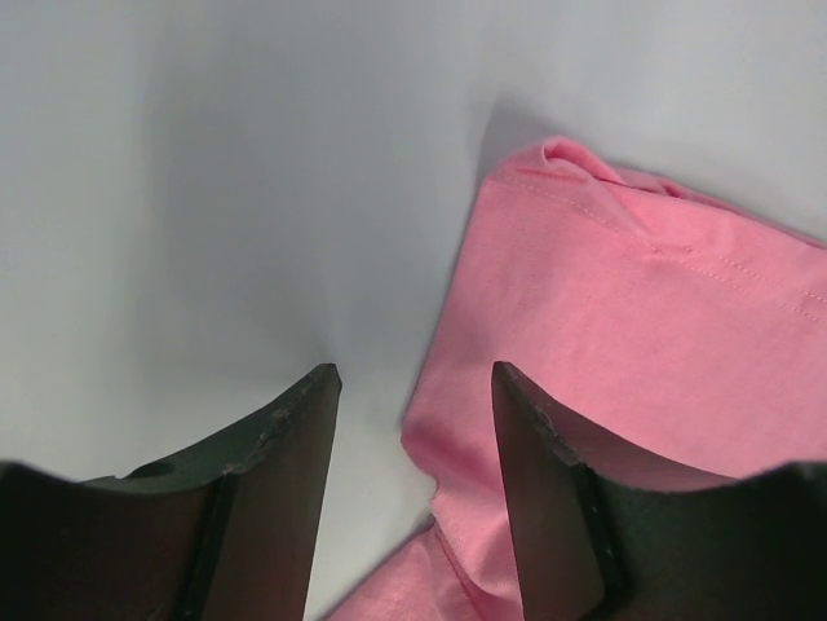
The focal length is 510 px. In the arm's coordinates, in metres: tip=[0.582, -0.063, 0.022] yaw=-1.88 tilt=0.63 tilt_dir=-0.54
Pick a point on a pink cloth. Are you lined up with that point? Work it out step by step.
Pink cloth: at (667, 313)
Spot straight below the gripper: (406, 361)
Offset right in the picture ~ 0.082 m
Offset up in the picture ~ 0.014 m
Picture right, in the arm's axes = (cos(yaw), sin(yaw)) = (cos(-1.88), sin(-1.88)) = (-0.304, -0.953)
Picture up, in the arm's axes = (-sin(yaw), cos(yaw)) = (0.953, -0.304)
Move = offset right * picture right + offset up * picture up = 0.082 * (-0.304, -0.953) + 0.014 * (0.953, -0.304) = (-0.012, -0.082) m
Goal = tip + move = (0.582, -0.063) + (-0.012, -0.082) = (0.570, -0.145) m
Distance to move = sqrt((-0.012)**2 + (-0.082)**2) = 0.083 m
Lined up (within 0.02 m)? 0.083 >= 0.02, so no
